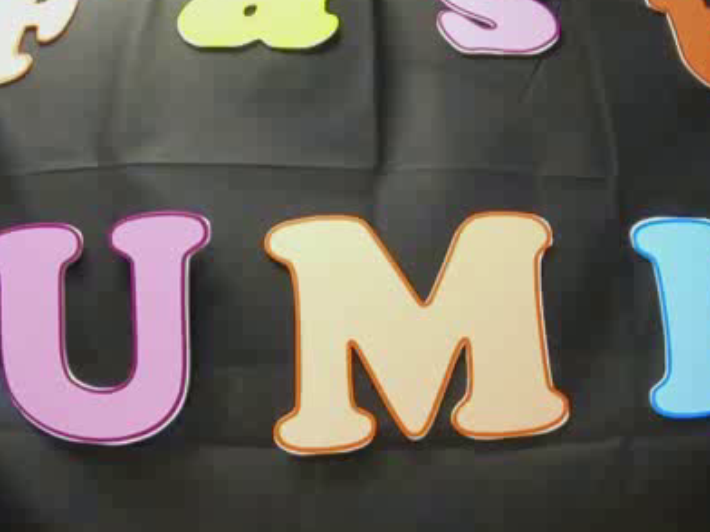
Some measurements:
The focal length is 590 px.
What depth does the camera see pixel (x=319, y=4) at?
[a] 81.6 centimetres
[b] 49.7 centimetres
[a] 81.6 centimetres

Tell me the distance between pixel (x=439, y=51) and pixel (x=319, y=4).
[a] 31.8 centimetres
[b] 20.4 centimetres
[b] 20.4 centimetres

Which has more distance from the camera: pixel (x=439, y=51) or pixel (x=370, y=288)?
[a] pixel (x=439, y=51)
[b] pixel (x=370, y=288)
[a] pixel (x=439, y=51)

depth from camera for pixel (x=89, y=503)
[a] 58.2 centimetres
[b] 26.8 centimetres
[a] 58.2 centimetres

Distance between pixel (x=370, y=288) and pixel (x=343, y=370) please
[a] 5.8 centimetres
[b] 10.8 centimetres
[b] 10.8 centimetres

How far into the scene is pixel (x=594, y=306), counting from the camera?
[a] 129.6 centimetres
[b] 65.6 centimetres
[b] 65.6 centimetres

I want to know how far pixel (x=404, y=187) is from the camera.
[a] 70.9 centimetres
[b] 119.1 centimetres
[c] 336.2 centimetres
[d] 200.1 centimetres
[a] 70.9 centimetres

